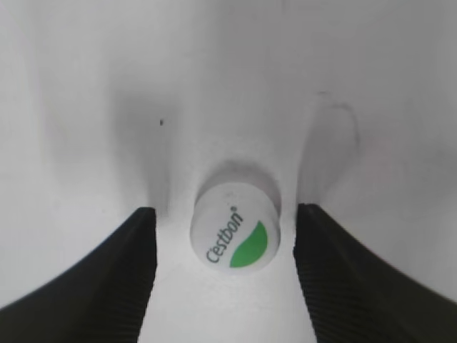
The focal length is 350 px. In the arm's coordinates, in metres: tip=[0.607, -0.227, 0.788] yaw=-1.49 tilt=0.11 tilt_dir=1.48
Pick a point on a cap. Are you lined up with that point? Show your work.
Cap: pixel (235, 233)
Spot straight below the gripper: (226, 232)
Gap right in the image ≈ 0.003 m
Gap up in the image ≈ 0.006 m
Image right, in the arm's axes = (cos(yaw), sin(yaw)) = (cos(-1.49), sin(-1.49)) = (0.081, -0.997)
Image up, in the arm's axes = (-sin(yaw), cos(yaw)) = (0.997, 0.081)
Move = gap right * image right + gap up * image up = 0.003 * (0.081, -0.997) + 0.006 * (0.997, 0.081) = (0.006, -0.003) m
New position = tip + move = (0.607, -0.227) + (0.006, -0.003) = (0.613, -0.230) m
Distance to move = sqrt(0.006^2 + (-0.003)^2) = 0.007 m
Lined up (within 0.02 m)? 0.007 < 0.02, so yes
